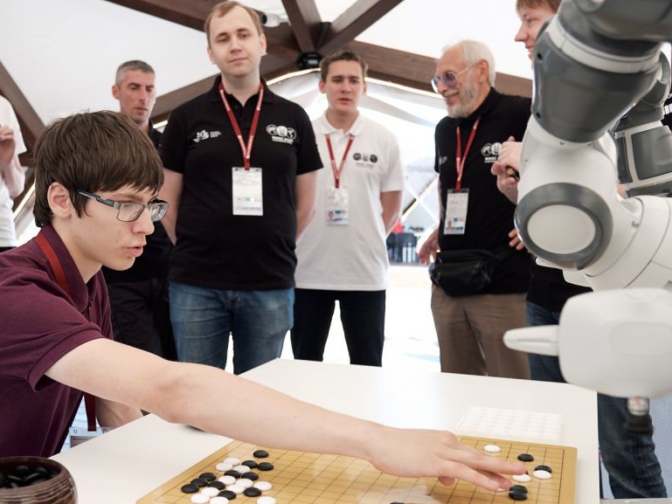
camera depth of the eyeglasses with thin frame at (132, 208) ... 1.5 meters.
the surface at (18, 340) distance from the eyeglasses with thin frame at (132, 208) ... 0.3 meters.
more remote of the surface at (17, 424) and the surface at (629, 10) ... The surface at (17, 424).
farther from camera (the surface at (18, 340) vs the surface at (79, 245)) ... The surface at (79, 245).
